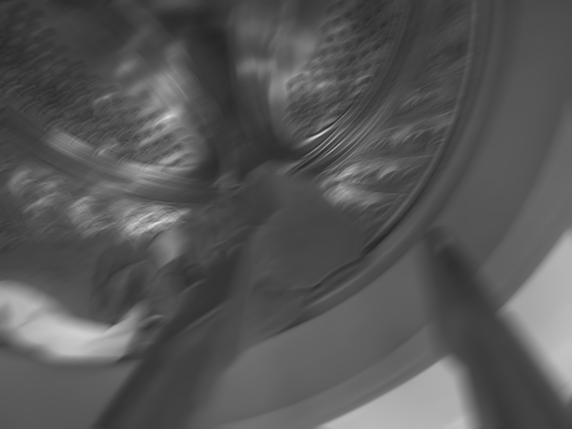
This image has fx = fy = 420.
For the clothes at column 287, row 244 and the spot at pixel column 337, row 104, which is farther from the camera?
the spot at pixel column 337, row 104

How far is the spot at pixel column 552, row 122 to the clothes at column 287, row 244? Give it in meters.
about 0.145 meters

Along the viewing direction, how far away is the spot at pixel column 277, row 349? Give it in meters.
about 0.237 meters

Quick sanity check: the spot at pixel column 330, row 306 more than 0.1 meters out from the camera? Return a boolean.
true

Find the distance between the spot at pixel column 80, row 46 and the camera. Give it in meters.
about 0.409 meters

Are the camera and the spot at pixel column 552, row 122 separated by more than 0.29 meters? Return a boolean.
false

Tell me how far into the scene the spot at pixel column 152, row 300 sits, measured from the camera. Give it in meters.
about 0.243 meters

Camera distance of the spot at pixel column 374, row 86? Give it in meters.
about 0.446 meters

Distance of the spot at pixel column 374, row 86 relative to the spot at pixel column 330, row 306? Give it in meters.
about 0.298 meters

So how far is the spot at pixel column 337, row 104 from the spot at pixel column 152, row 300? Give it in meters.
about 0.309 meters

